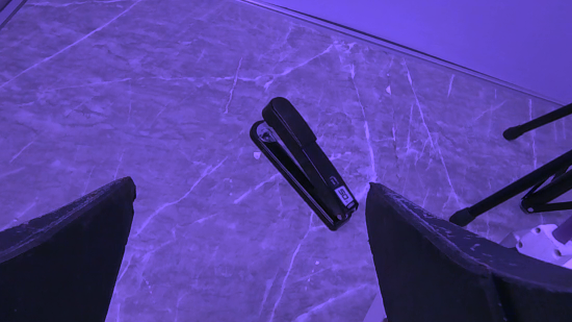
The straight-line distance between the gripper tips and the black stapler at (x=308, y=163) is 11.1 inches.
